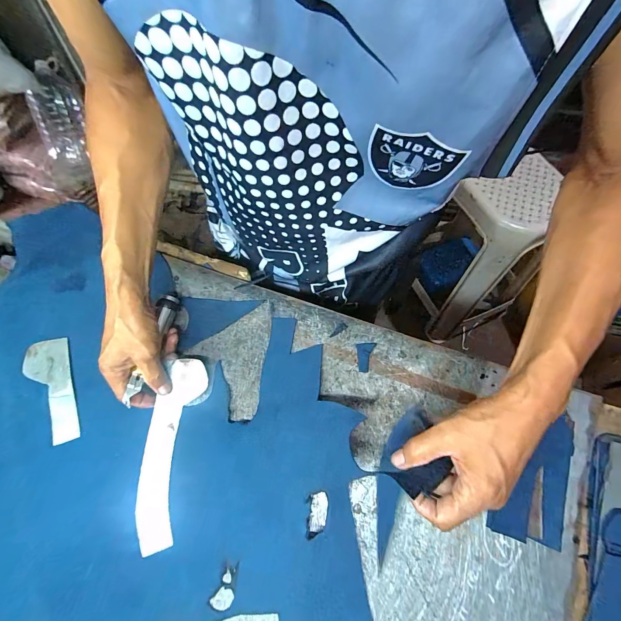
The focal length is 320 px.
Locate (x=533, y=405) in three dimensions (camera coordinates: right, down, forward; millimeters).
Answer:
(173, 73, 247)

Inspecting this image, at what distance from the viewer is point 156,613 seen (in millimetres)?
339

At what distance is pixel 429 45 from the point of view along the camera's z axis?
165mm

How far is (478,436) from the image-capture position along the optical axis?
0.824 feet

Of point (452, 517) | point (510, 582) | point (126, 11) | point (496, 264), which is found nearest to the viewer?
point (126, 11)

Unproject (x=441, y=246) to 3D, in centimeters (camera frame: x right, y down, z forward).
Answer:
(50.9, -25.1, 124.1)

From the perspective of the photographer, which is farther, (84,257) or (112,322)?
(84,257)

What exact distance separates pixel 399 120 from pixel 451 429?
9.24 inches

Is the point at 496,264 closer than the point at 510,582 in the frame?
No

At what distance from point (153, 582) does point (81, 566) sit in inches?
3.38

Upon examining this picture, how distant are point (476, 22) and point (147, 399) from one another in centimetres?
44.4

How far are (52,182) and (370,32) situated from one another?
5.928 feet

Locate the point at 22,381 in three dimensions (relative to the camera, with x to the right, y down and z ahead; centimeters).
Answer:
(-38.4, 9.4, 42.5)

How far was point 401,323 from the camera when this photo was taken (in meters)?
1.35

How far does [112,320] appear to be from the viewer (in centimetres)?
35.0

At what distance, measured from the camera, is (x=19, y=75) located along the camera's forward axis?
1.27m

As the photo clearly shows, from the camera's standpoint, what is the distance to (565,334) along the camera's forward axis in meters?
0.25

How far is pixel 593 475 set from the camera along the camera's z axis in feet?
1.15

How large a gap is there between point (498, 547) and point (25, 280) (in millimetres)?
704

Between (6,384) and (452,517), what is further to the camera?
(6,384)

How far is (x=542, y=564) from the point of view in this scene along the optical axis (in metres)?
0.33

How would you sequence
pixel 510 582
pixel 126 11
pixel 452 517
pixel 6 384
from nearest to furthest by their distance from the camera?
1. pixel 126 11
2. pixel 452 517
3. pixel 510 582
4. pixel 6 384

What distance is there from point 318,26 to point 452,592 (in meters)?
0.49
